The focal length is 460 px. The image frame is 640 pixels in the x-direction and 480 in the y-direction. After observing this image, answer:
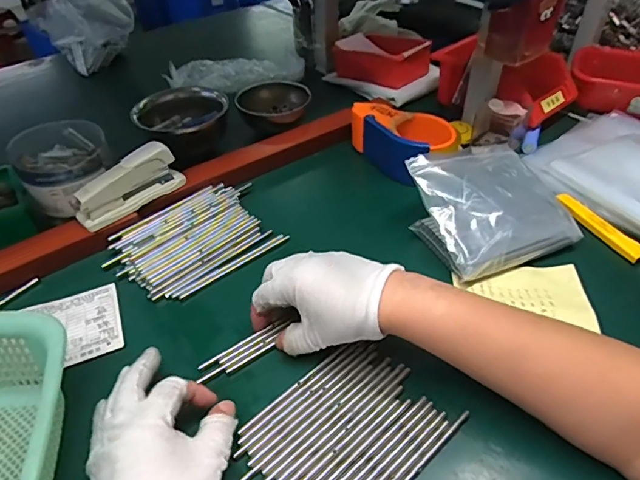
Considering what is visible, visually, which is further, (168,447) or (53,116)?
(53,116)

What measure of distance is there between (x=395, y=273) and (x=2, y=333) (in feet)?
0.97

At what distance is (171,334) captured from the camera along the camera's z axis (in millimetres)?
422

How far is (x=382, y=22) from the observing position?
85.1 centimetres

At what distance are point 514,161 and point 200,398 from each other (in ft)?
1.36

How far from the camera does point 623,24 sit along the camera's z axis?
75.0 cm

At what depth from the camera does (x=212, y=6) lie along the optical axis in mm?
2597

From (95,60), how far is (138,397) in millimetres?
756

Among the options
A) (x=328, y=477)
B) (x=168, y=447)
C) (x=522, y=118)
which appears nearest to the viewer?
(x=168, y=447)

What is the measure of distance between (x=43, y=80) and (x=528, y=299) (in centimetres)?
85.4

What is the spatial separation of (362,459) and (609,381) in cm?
17.4

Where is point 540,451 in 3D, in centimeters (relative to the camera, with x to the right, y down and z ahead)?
(15.9, 15.3, 33.3)

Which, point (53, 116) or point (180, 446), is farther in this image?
point (53, 116)

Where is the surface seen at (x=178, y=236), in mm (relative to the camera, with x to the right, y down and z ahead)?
(-154, -4, 502)

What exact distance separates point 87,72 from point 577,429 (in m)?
0.93

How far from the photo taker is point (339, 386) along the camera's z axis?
375 mm

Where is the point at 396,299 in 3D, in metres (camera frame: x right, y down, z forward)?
(0.057, 0.044, 0.343)

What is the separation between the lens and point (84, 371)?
1.280ft

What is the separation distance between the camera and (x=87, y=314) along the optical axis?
0.44 m

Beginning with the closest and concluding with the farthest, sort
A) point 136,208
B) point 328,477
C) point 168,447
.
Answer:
point 168,447 < point 328,477 < point 136,208

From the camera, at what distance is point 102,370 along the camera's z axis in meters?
0.39

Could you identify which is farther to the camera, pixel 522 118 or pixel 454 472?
pixel 522 118

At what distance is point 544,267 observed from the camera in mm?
465
